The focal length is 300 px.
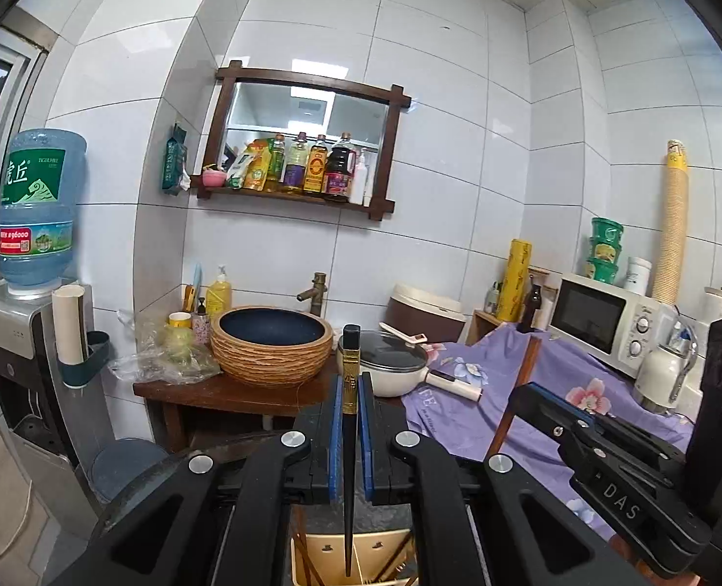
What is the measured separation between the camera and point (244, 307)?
1022 millimetres

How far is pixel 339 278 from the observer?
3.894 ft

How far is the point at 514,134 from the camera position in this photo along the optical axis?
1216 mm

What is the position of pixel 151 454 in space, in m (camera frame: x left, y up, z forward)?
(0.656, -0.504, 0.666)

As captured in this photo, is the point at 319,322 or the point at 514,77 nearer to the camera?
the point at 319,322

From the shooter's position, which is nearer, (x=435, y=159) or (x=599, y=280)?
(x=599, y=280)

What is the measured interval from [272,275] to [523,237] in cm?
118.7

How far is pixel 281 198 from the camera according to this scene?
3.412 feet

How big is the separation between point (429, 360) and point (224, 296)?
2.516 ft

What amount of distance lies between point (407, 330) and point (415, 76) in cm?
109.0

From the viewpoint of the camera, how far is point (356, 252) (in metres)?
1.18

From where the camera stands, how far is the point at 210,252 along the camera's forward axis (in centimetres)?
104.4

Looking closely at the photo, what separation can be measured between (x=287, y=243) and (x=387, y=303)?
48.3 cm

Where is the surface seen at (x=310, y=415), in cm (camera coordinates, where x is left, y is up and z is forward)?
(1.6, -4.0, 9.2)

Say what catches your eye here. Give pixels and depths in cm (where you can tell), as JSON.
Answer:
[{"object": "white pan", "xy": [391, 366], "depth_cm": 81.8}, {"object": "water dispenser", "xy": [30, 317]}, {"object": "woven basin", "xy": [272, 346]}, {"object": "microwave", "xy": [601, 322], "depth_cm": 76.8}, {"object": "wooden stand", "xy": [235, 395], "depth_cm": 72.7}, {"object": "black chopstick", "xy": [349, 488]}]

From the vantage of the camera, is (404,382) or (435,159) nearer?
(404,382)

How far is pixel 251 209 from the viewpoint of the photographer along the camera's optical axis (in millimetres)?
1051

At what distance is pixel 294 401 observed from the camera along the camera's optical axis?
2.500 feet
